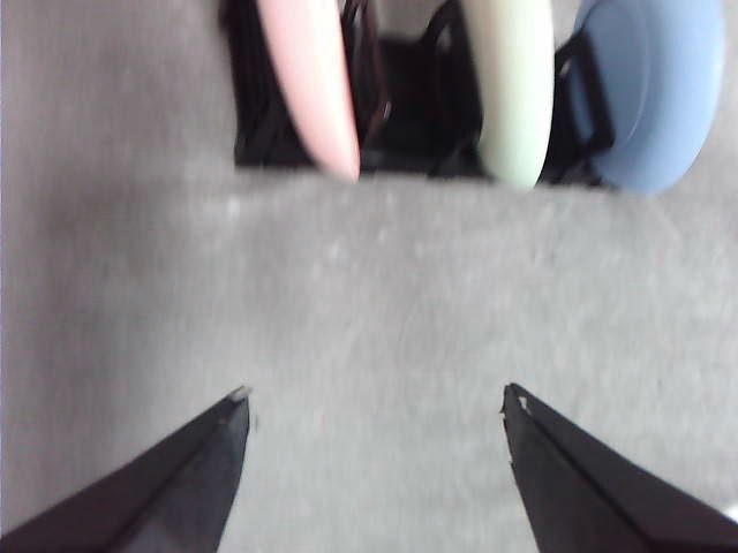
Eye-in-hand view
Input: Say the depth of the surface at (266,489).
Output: about 0.316 meters
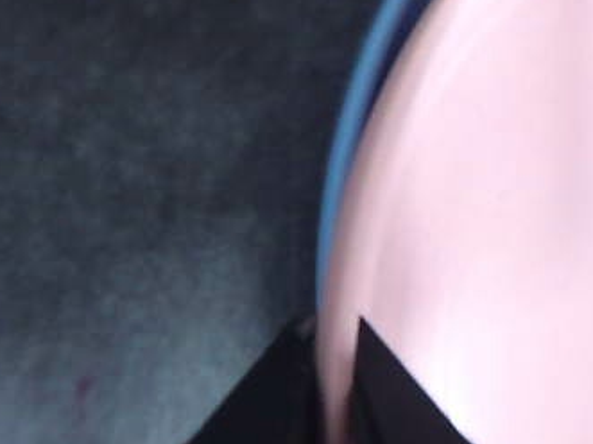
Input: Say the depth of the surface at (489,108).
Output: about 0.170 meters
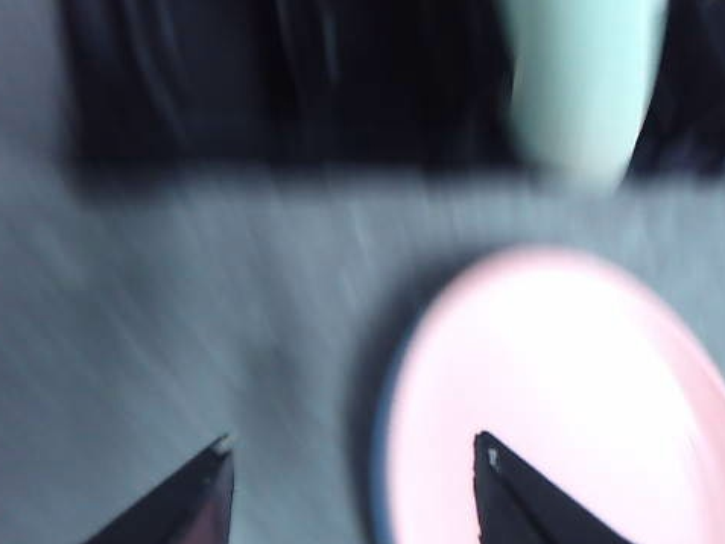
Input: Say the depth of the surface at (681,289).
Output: about 0.388 meters
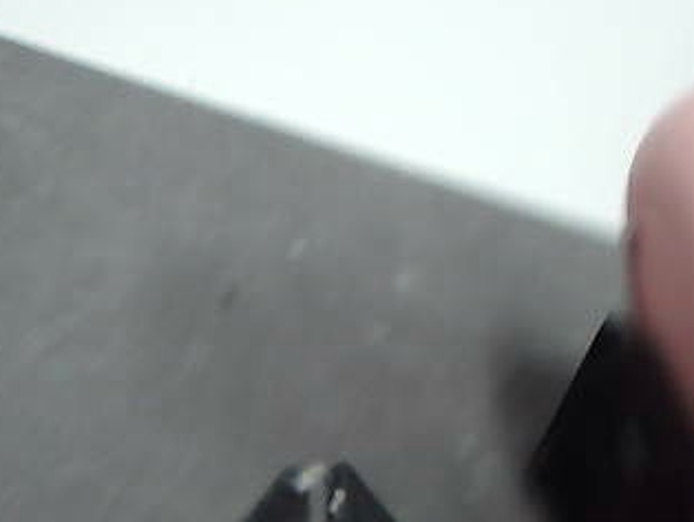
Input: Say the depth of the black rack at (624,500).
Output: about 0.356 meters
